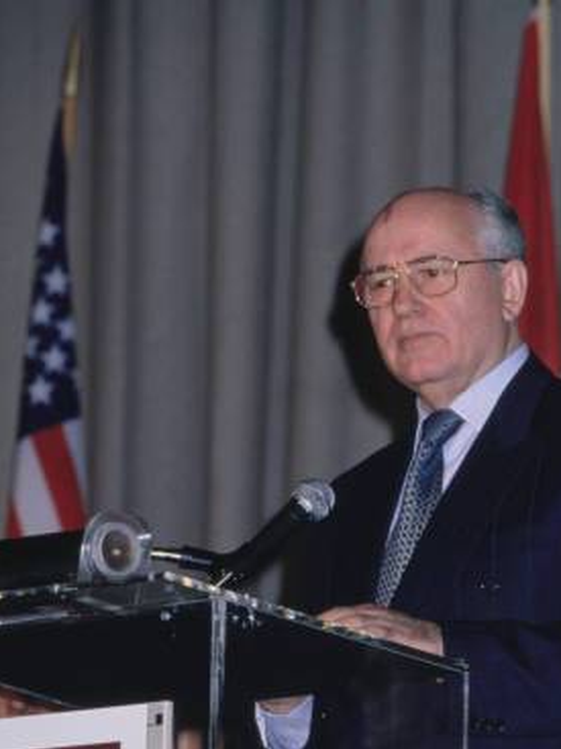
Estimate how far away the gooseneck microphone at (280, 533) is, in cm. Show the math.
Edge pixels: (219, 586), (331, 485)
True size across the view ≈ 18.7 cm
Size in the image = sqrt((331 - 219)^2 + (586 - 485)^2) = 151 px
Focal length ≈ 3850 px
Distance from the camera = focal length * true size / size in the image = 3850 * 18.7 / 151 = 476.8 cm
